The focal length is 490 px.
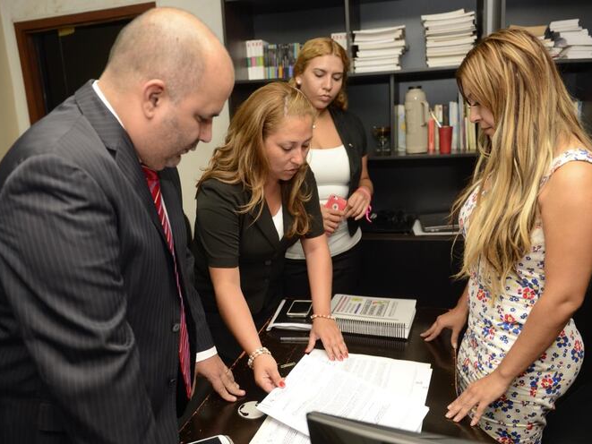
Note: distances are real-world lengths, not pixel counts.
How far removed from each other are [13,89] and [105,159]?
3.53m

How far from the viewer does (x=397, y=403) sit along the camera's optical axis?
1.06 metres

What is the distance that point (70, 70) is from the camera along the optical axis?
12.0ft

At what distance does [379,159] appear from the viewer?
274 cm

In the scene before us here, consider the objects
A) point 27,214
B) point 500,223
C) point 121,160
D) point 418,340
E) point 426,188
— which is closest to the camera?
point 27,214

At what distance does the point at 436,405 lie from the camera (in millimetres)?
1077

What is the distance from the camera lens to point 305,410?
3.47ft

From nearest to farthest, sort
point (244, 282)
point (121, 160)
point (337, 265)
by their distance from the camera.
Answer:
point (121, 160)
point (244, 282)
point (337, 265)

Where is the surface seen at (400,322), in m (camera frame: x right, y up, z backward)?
(0.29, -0.28, -1.37)

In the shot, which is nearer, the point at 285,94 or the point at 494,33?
the point at 494,33

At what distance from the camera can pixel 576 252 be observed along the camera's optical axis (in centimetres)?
106

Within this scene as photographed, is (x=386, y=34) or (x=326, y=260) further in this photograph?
(x=386, y=34)

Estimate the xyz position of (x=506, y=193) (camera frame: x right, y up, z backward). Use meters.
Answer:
(0.50, 0.07, -1.18)

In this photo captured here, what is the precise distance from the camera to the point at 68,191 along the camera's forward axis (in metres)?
0.71

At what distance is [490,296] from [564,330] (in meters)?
0.20

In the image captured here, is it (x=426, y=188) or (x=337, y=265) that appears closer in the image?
(x=337, y=265)

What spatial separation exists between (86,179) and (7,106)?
11.6 feet

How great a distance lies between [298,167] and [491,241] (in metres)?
0.66

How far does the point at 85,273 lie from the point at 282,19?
2.69 meters

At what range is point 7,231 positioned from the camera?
704 millimetres

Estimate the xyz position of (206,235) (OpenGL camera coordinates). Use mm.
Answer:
(-270, -42, -1490)

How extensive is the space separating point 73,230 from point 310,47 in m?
1.85

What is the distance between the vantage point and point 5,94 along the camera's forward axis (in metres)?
3.63
